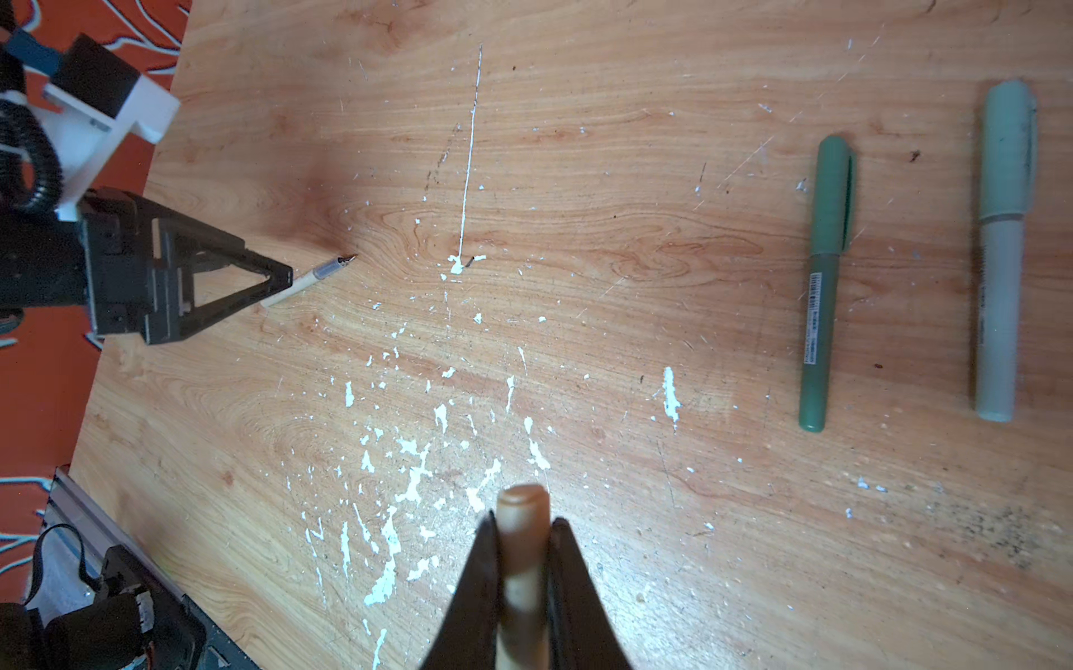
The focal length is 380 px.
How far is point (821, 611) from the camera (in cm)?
17.8
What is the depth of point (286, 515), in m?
0.33
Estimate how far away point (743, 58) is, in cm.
22.6
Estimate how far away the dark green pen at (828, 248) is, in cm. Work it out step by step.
Physical span: about 13.9 cm
Edges: (814, 431), (838, 137)
Span in the image = sqrt((838 - 814)^2 + (431 - 137)^2) = 295 px
Depth = focal length * physical span / span in the image = 380 * 13.9 / 295 = 17.9 cm
